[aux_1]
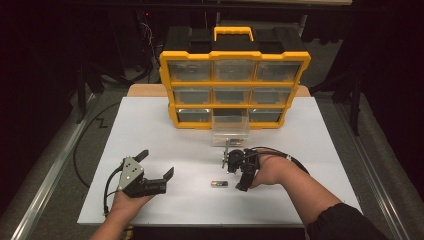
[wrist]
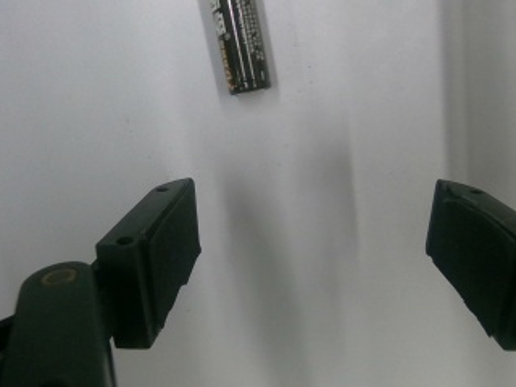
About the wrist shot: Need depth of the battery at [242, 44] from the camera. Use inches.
4.2 inches
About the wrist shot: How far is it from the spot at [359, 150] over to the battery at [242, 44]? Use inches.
2.2 inches
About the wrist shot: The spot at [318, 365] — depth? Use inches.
5.9 inches
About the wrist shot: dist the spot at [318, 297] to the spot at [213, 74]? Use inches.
3.8 inches
